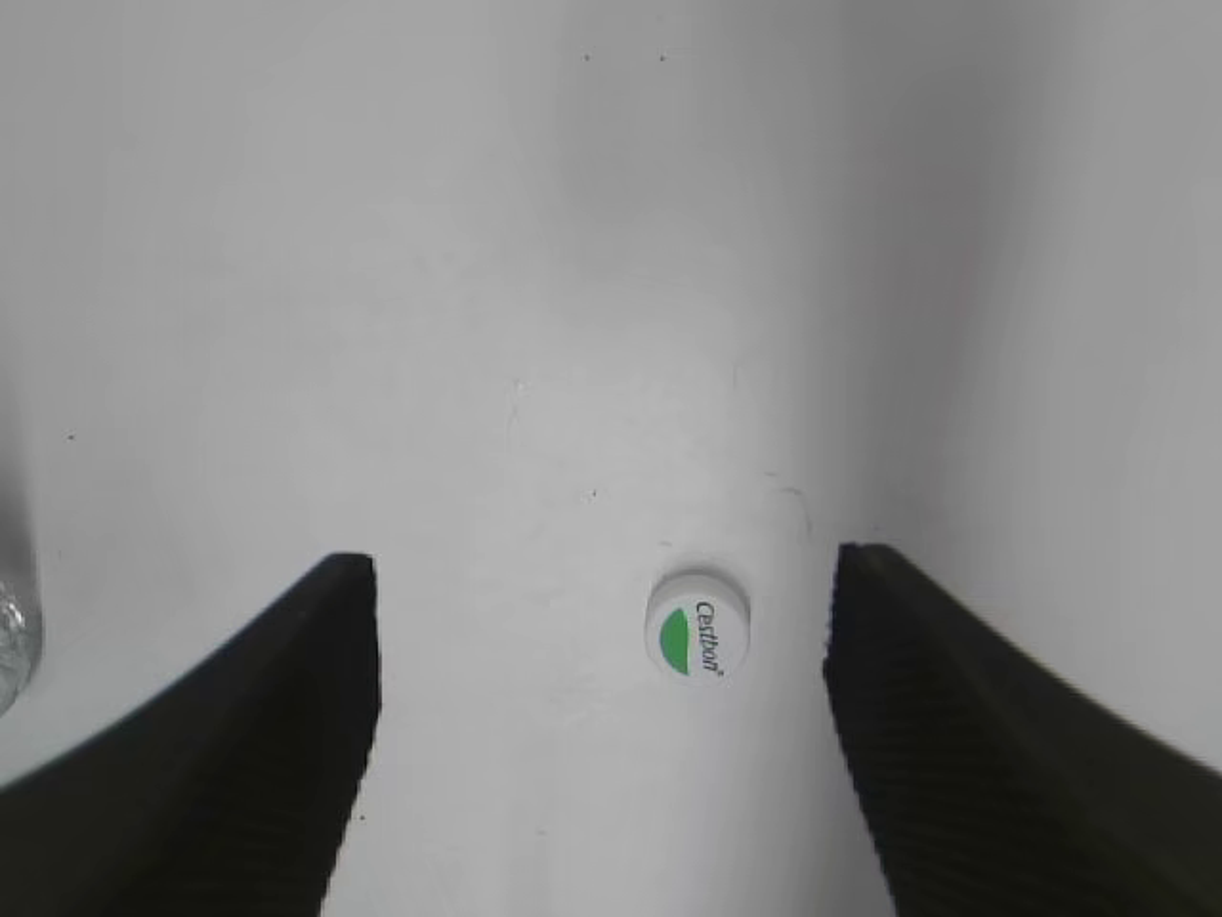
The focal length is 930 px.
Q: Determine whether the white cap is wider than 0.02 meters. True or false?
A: True.
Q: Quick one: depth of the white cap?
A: 0.280 meters.
